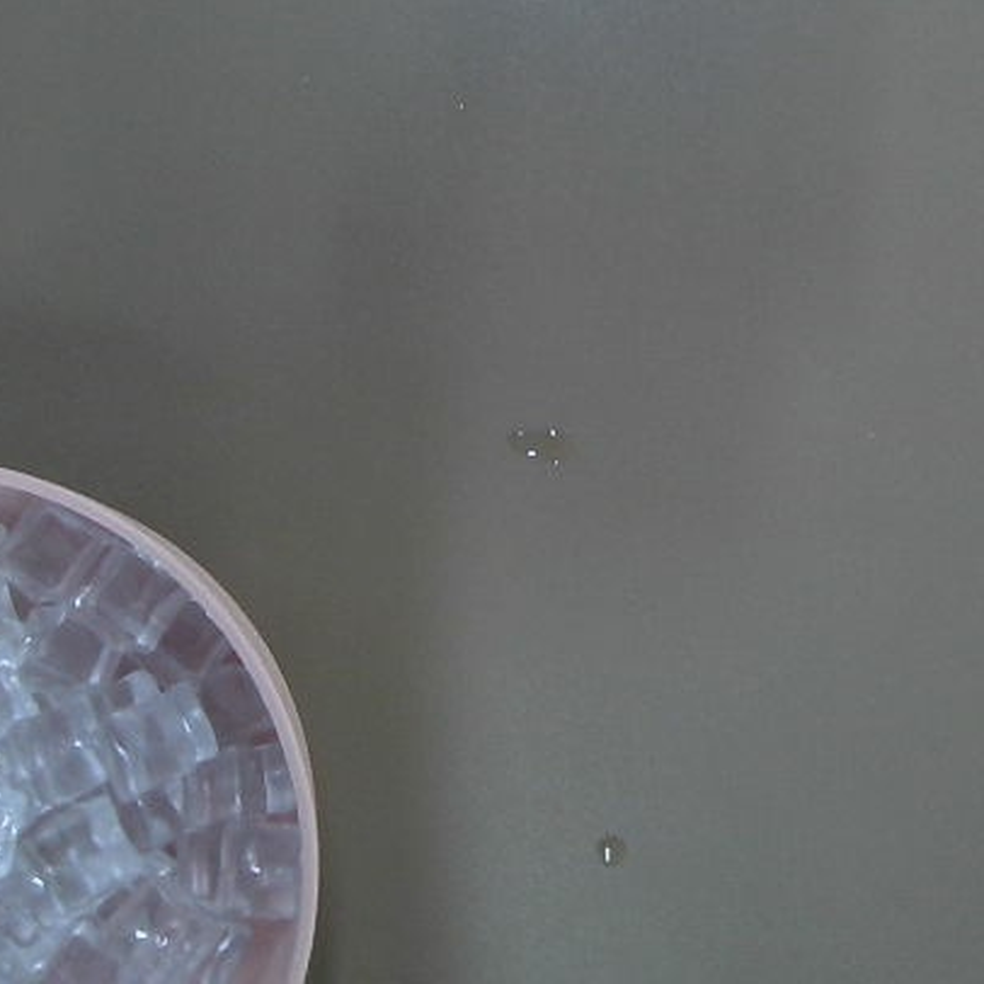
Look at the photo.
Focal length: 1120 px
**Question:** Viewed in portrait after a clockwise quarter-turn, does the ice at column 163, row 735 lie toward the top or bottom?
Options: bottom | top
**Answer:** top

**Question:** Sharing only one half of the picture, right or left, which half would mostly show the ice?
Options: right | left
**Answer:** left

